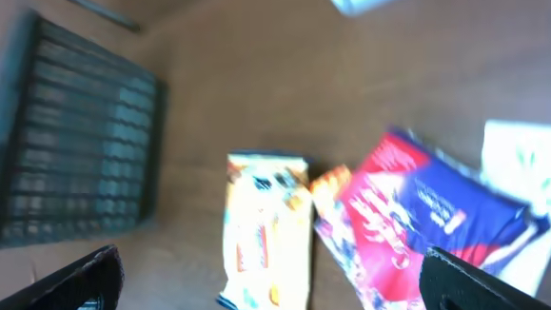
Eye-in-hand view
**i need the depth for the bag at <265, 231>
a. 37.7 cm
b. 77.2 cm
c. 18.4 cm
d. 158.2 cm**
a.

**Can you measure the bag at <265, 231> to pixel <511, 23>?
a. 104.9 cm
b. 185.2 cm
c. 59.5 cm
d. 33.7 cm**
d.

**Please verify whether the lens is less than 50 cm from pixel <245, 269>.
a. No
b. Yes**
b.

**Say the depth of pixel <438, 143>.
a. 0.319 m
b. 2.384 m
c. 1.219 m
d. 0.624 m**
a.

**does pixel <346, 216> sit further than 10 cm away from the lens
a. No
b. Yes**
b.

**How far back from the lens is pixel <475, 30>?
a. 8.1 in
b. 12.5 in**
b.

